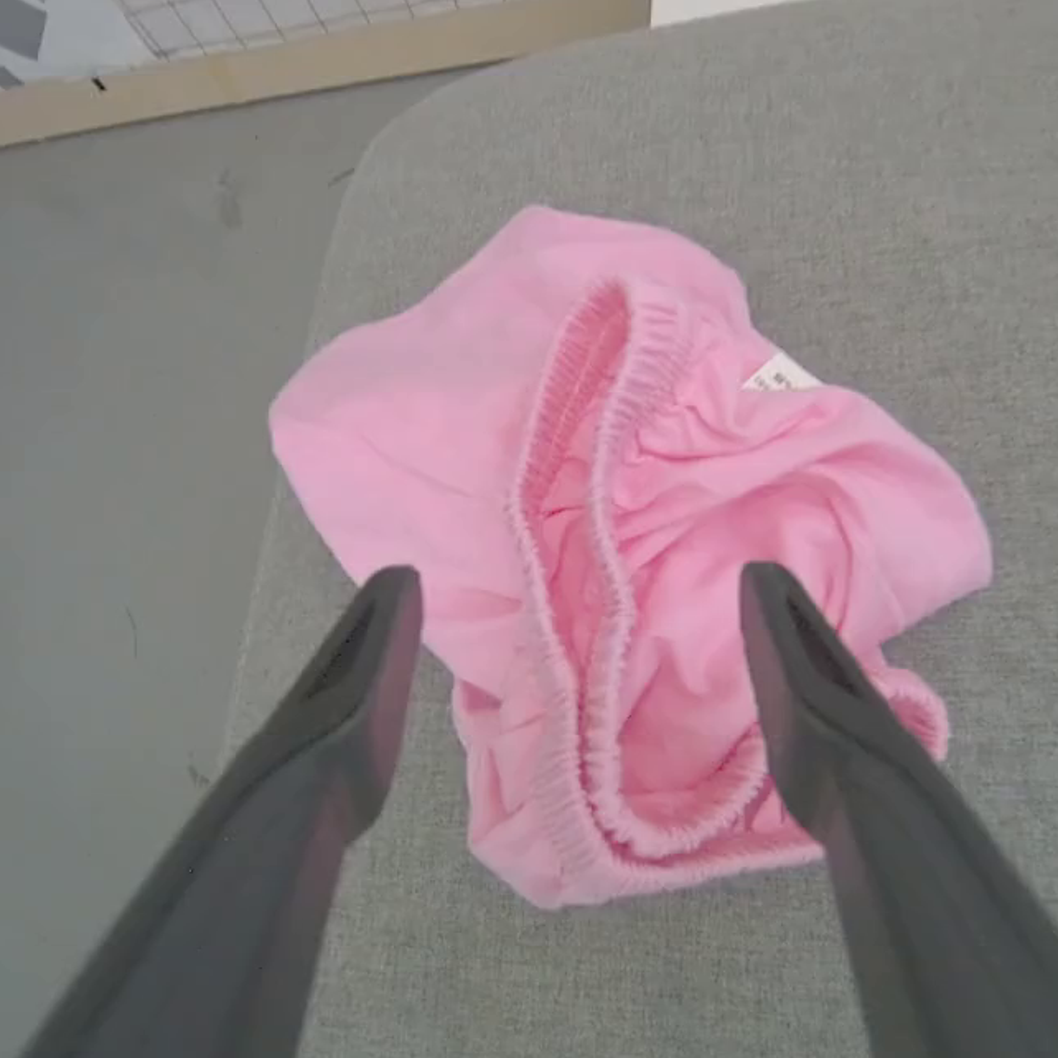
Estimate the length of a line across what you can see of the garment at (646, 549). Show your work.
Physical size ~ 11.8 cm
Edges: (453, 681), (867, 399)
Size in pixels = sqrt((867 - 453)**2 + (681 - 399)**2) = 501 px
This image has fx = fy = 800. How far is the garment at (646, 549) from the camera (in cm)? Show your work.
Depth = focal length * physical size / size in pixels = 800 * 11.8 / 501 = 18.8 cm
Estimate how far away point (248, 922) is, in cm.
6.4
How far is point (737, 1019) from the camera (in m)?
0.18
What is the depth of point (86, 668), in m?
0.72
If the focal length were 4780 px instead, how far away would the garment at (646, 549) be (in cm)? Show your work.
Depth = focal length * physical size / size in pixels = 4780 * 11.8 / 501 = 112.6 cm
